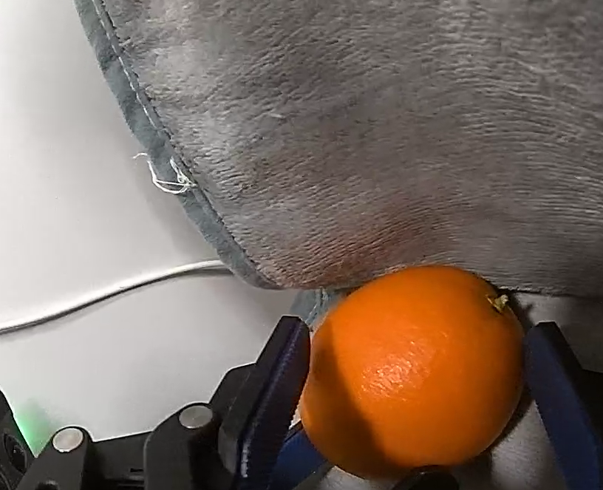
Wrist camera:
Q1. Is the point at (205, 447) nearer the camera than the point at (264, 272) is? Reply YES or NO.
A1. YES

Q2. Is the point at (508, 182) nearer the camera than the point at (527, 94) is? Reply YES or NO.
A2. NO

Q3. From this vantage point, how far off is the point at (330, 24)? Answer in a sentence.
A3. In this image, the depth of the point at (330, 24) is roughly 70 mm.

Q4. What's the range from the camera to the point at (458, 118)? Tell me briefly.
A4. The depth of the point at (458, 118) is 73 mm.

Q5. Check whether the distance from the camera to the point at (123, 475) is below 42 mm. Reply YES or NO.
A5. NO

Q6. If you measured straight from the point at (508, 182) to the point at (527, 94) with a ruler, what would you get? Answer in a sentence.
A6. In the real scene, the point at (508, 182) and the point at (527, 94) are separated by 24 mm, point to point.

